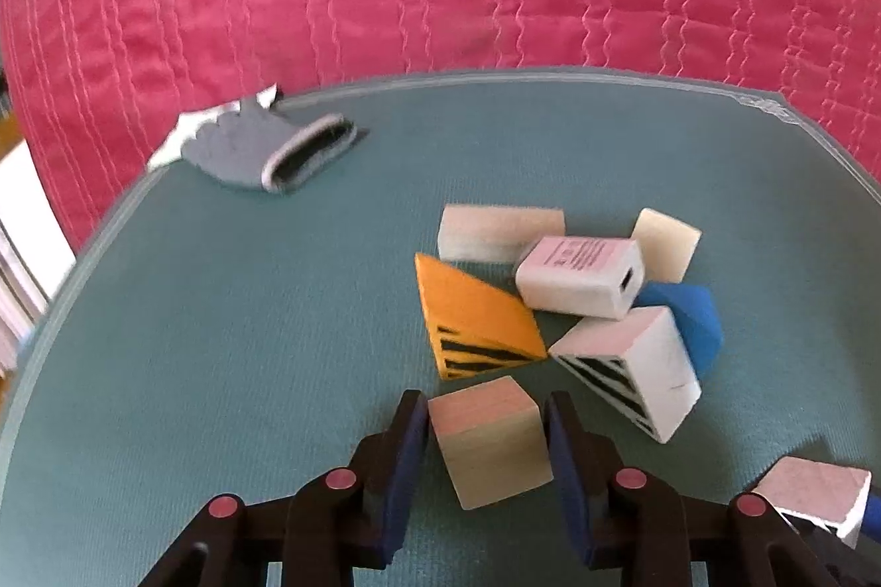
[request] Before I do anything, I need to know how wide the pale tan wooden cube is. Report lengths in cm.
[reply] Just about 3.0 cm.
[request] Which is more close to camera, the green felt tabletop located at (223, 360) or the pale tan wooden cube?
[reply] The pale tan wooden cube is the nearer one.
